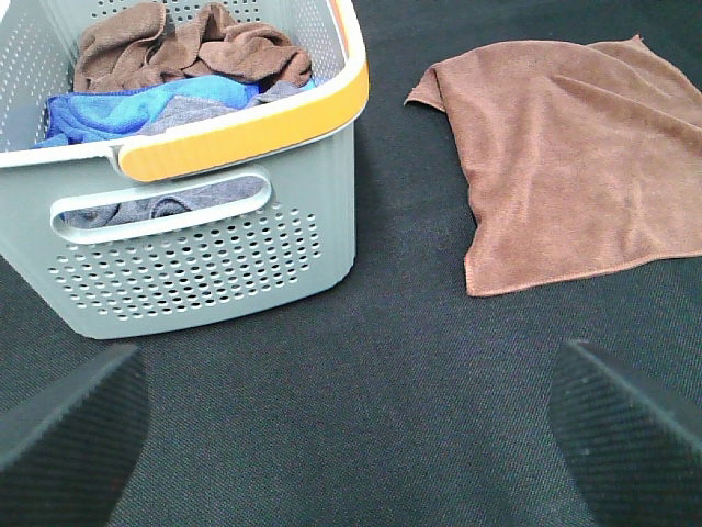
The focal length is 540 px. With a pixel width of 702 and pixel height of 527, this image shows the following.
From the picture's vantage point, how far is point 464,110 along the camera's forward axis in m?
0.58

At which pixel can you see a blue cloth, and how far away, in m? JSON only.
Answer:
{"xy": [142, 109], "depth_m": 0.477}

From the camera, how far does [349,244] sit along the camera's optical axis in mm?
418

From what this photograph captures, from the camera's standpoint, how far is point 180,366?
40.4 centimetres

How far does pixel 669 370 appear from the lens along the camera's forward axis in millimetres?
384

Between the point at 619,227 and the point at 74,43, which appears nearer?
the point at 619,227

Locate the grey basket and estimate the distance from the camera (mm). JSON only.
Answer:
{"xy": [199, 265], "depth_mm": 361}

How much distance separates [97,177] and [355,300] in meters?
0.22

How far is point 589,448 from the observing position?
105 mm

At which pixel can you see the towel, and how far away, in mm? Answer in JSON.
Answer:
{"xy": [572, 165], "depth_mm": 520}

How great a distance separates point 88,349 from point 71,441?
0.36 m

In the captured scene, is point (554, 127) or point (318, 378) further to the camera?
point (554, 127)

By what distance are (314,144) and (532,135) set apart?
1.032 feet

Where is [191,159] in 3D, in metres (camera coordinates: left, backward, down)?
(0.081, -0.280, -0.041)

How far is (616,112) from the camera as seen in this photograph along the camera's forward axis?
0.57 m

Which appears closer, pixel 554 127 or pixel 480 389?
pixel 480 389

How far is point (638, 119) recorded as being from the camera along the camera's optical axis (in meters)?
0.56

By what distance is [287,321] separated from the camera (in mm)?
425

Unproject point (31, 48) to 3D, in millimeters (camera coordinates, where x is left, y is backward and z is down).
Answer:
(279, -479, -167)

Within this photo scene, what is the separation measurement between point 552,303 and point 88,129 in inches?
16.08
